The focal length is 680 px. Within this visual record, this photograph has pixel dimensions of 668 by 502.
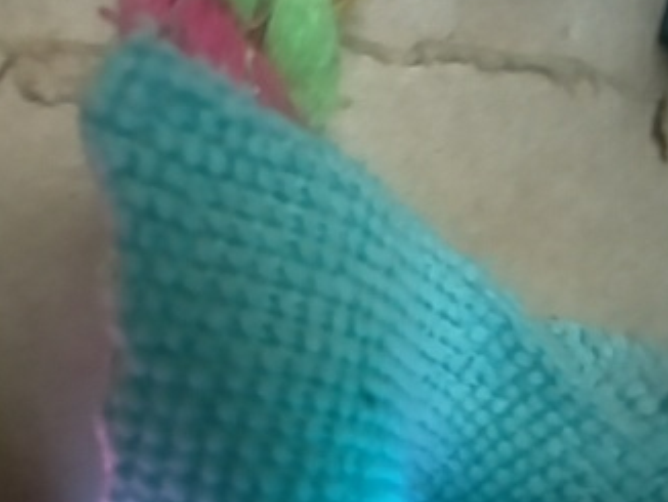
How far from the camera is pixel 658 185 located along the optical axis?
73 mm

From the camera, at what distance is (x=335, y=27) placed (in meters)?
0.064

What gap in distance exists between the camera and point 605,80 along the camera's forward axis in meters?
0.072

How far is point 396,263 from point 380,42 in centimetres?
2.1

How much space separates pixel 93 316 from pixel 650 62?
6.0 centimetres

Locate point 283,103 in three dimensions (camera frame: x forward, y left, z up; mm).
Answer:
(62, 4, 13)

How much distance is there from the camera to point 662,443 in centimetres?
6.6

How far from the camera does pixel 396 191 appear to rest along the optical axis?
0.067 metres

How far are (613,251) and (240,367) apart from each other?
0.041 meters

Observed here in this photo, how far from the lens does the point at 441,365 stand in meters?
0.062

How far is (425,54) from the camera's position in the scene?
67mm

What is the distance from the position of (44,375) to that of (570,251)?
0.053 m

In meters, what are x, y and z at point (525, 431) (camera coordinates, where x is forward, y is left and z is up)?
(0.064, -0.018, -0.017)

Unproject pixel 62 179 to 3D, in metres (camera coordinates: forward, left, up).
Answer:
(0.059, 0.024, 0.007)

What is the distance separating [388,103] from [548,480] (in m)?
0.038

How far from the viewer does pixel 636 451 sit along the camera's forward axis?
0.216 ft

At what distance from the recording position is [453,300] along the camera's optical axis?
0.064 m
